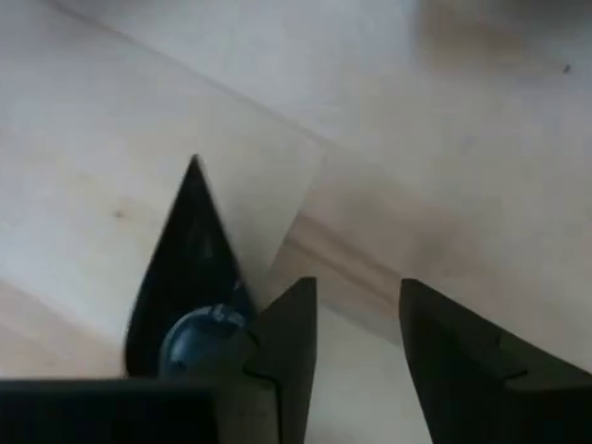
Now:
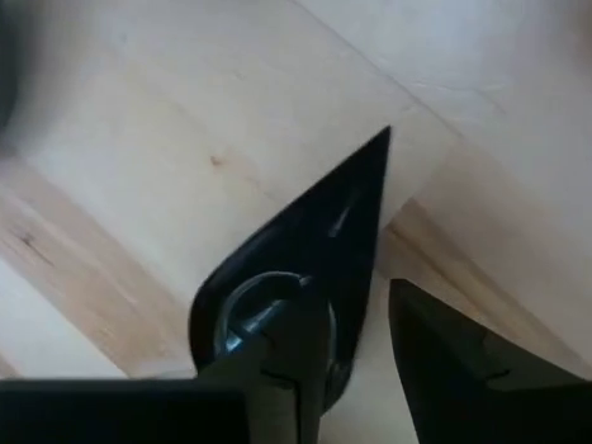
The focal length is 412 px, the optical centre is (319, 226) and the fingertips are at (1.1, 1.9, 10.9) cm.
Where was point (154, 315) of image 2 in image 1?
[92, 367]
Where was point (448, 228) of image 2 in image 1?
[338, 231]
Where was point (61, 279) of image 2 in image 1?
[1, 354]
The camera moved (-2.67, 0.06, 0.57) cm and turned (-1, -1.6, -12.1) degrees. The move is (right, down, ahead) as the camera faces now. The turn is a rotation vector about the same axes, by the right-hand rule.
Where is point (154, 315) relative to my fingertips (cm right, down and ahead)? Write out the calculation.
Match in image 1: (92, 367)
Lens distortion: small
Without the rotation = (92, 367) rotated by (1, 1.6, 12.1) degrees = (85, 309)
Shift in x = 85 - 154 = -69 px
Pixels from centre = 85 - 319 = -234 px
Depth = (focal length * move right - pixels from centre * move ahead) / shift = (412 * (-2.67) - (-234) * 0.57) / (-69) = (-1100.04 - (-133.38)) / (-69) = -966.66 / (-69) = 14.0 cm
Right of the camera = (x - centre x) * depth / focal length = (154 - 319) * 14.0 / 412 = -5.6 cm
Down from the camera = (y - centre y) * depth / focal length = (315 - 226) * 14.0 / 412 = 3.0 cm
Offset = (right, down, depth) - fingertips = (-5.6, 3.0, 14.0) - (1.1, 1.9, 10.9) = (-6.7, 1.1, 3.1) cm
Would the fingertips close on that exact spot? no
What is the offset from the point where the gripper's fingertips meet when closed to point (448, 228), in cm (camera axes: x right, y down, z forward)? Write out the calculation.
Match in image 1: (338, 231)
Lens distortion: small
Without the rotation = (338, 231) rotated by (1, 1.6, 12.1) degrees = (349, 229)
Shift in x = 349 - 448 = -99 px
Pixels from centre = 349 - 319 = 30 px
Depth = (focal length * move right - pixels from centre * move ahead) / shift = (412 * (-2.67) - 30 * 0.57) / (-99) = (-1100.04 - 17.1) / (-99) = -1117.14 / (-99) = 11.3 cm
Right of the camera = (x - centre x) * depth / focal length = (448 - 319) * 11.3 / 412 = 3.5 cm
Down from the camera = (y - centre y) * depth / focal length = (228 - 226) * 11.3 / 412 = 0.1 cm
Offset = (right, down, depth) - fingertips = (3.5, 0.1, 11.3) - (1.1, 1.9, 10.9) = (2.4, -1.8, 0.4) cm
Would the fingertips close on that exact spot? maybe
